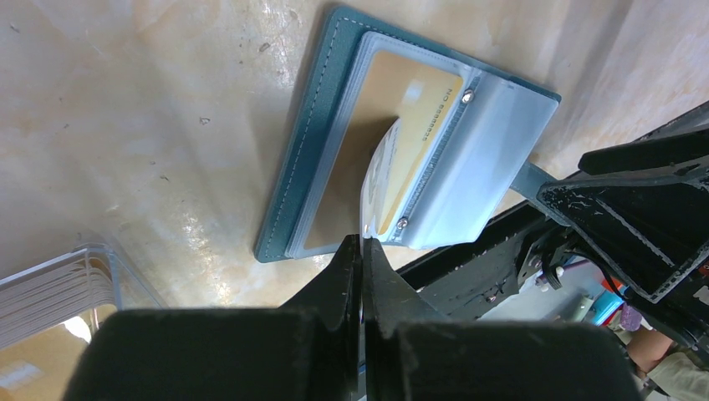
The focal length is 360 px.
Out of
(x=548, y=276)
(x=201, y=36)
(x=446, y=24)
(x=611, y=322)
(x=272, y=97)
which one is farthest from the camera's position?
(x=611, y=322)

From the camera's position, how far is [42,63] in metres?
0.082

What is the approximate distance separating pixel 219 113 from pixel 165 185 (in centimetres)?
3.0

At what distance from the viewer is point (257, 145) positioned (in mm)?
125

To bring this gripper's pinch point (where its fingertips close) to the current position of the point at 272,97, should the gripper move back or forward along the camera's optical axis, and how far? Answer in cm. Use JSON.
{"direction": "back", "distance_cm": 3.2}

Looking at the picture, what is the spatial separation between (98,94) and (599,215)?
8.92 inches

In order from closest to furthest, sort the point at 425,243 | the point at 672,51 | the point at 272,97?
the point at 272,97, the point at 425,243, the point at 672,51

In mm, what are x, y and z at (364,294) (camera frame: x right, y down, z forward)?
(1, 23, 87)

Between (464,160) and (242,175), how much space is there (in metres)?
0.105

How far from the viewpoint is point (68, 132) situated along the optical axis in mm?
93

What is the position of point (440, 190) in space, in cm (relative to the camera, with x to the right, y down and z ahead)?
(4.0, -0.5, 18.4)

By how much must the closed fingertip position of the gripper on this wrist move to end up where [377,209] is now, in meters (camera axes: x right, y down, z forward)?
(0.008, -0.015, 0.024)

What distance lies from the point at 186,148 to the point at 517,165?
167 mm

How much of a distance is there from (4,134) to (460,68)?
147 millimetres

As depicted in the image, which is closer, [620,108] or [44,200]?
[44,200]

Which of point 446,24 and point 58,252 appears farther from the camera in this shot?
point 446,24

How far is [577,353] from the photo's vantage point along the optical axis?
3.1 centimetres

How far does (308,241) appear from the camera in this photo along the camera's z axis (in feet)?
0.543

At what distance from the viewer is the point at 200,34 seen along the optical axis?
0.315ft

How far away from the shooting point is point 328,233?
16.9 cm

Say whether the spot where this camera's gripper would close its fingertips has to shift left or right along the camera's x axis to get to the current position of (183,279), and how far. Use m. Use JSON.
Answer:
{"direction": "left", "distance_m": 0.070}

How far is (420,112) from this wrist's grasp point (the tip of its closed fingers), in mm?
62

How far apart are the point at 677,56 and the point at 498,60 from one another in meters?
0.211

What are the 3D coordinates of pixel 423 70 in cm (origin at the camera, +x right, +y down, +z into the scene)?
(2.4, -5.0, 13.8)

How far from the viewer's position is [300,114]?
12.7 centimetres

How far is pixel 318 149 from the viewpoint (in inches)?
5.46

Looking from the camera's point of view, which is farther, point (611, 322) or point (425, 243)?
point (611, 322)
